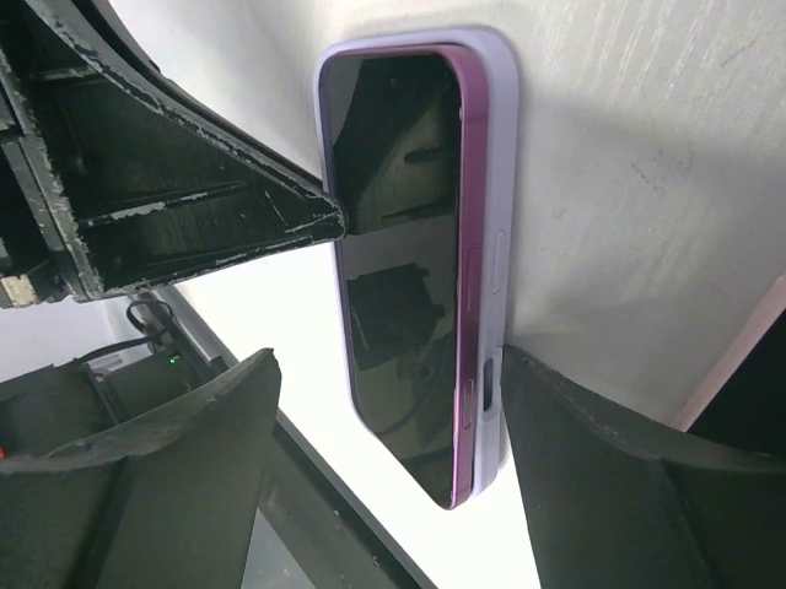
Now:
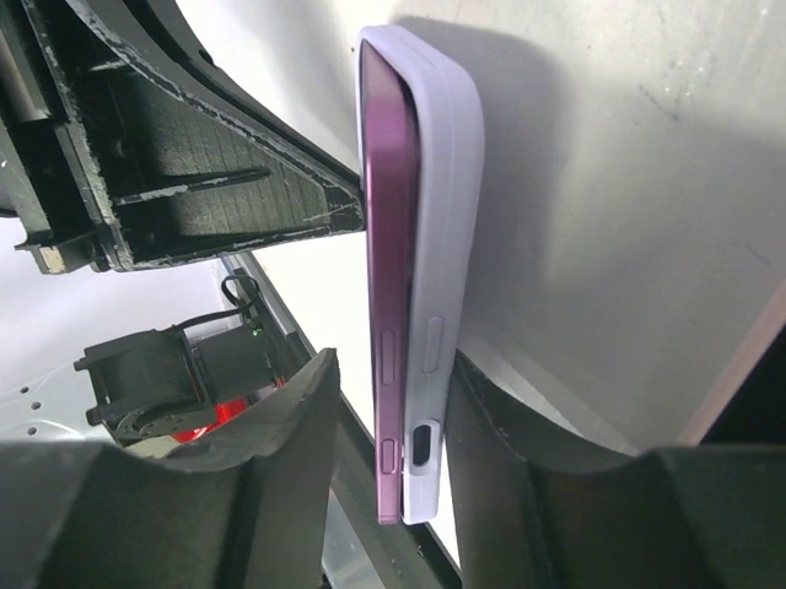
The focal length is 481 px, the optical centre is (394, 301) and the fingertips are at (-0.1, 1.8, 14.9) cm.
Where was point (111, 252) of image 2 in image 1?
[73, 280]
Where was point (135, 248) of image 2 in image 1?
[103, 274]
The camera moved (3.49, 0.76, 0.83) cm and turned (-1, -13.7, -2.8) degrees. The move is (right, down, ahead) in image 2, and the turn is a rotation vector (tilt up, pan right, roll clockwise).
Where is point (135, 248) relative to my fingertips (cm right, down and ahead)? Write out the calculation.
In image 1: (103, 274)
Lens distortion: small
With the camera's turn undone = (103, 274) rotated by (1, 13.7, 2.8) degrees = (244, 259)
Shift in x = 244 - 135 = 109 px
Pixels from centre = 244 - 394 = -150 px
Depth = (focal length * move right - pixels from centre * move ahead) / shift = (481 * 3.49 - (-150) * 0.83) / 109 = (1678.69 - (-124.5)) / 109 = 1803.19 / 109 = 16.5 cm
Right of the camera = (x - centre x) * depth / focal length = (135 - 394) * 16.5 / 481 = -8.9 cm
Down from the camera = (y - centre y) * depth / focal length = (248 - 301) * 16.5 / 481 = -1.8 cm
Offset = (right, down, depth) - fingertips = (-8.9, -1.8, 16.5) - (-0.1, 1.8, 14.9) = (-8.8, -3.6, 1.6) cm
Is that point where the fingertips would close? no
